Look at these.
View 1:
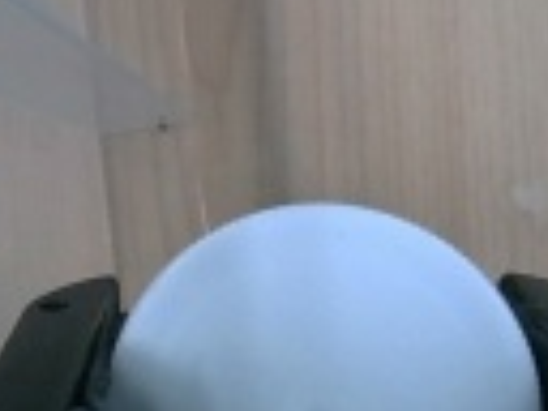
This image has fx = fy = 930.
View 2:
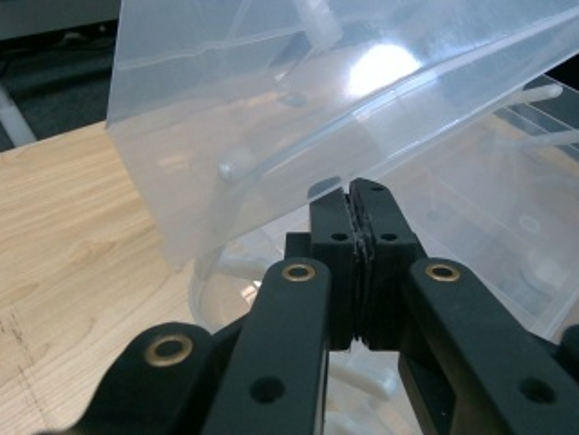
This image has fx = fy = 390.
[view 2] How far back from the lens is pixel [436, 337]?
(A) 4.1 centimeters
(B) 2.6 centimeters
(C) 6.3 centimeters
(C) 6.3 centimeters
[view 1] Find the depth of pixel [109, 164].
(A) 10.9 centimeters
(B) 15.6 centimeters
(B) 15.6 centimeters
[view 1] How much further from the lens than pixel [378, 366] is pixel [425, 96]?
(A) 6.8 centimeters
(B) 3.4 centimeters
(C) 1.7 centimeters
(A) 6.8 centimeters
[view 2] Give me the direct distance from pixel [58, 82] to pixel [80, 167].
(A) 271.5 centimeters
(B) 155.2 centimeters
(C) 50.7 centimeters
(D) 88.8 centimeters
(B) 155.2 centimeters
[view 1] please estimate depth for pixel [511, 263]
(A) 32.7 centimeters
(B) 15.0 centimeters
(B) 15.0 centimeters
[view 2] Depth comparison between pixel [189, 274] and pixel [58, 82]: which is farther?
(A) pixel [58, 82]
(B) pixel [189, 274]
(A) pixel [58, 82]
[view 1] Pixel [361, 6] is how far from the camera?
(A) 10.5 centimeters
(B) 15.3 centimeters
(B) 15.3 centimeters
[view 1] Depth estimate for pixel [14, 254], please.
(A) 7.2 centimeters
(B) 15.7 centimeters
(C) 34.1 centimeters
(B) 15.7 centimeters
